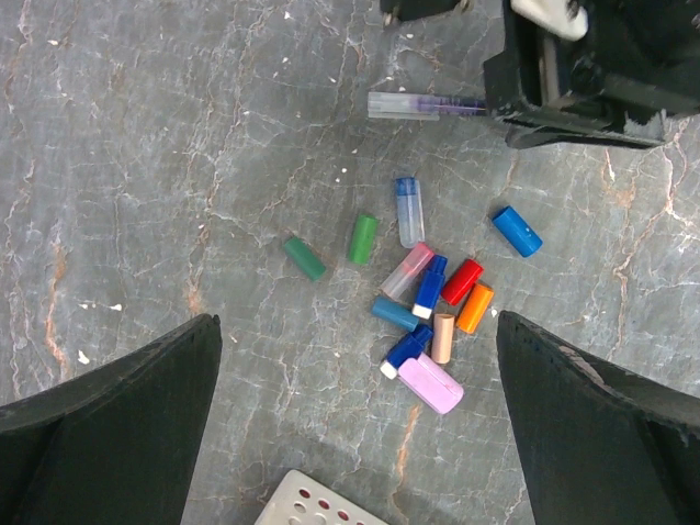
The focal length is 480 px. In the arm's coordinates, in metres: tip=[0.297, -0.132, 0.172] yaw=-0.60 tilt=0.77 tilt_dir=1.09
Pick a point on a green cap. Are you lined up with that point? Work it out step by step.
Green cap: pixel (298, 250)
Where the gripper would land, going straight down: (389, 263)
Gap right in the image ≈ -0.057 m
Gap up in the image ≈ 0.008 m
Image right, in the arm's axes = (cos(yaw), sin(yaw)) = (cos(-0.60), sin(-0.60)) = (0.825, -0.565)
Image up, in the arm's axes = (-sin(yaw), cos(yaw)) = (0.565, 0.825)
Move = gap right × image right + gap up × image up = -0.057 × (0.825, -0.565) + 0.008 × (0.565, 0.825) = (-0.043, 0.039) m
Goal = tip + move = (0.297, -0.132) + (-0.043, 0.039) = (0.254, -0.093) m
Length of the move = √((-0.043)² + 0.039²) = 0.058 m
Lined up (within 0.02 m)? 0.058 ≥ 0.02, so no
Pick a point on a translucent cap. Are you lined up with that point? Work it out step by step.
Translucent cap: pixel (418, 258)
Where the gripper would land, going straight down: (389, 263)
Gap right in the image ≈ 0.019 m
Gap up in the image ≈ 0.003 m
Image right, in the arm's axes = (cos(yaw), sin(yaw)) = (cos(-0.60), sin(-0.60)) = (0.825, -0.565)
Image up, in the arm's axes = (-sin(yaw), cos(yaw)) = (0.565, 0.825)
Move = gap right × image right + gap up × image up = 0.019 × (0.825, -0.565) + 0.003 × (0.565, 0.825) = (0.017, -0.008) m
Goal = tip + move = (0.297, -0.132) + (0.017, -0.008) = (0.314, -0.140) m
Length of the move = √(0.017² + (-0.008)²) = 0.019 m
Lined up (within 0.02 m)? 0.019 < 0.02, so yes
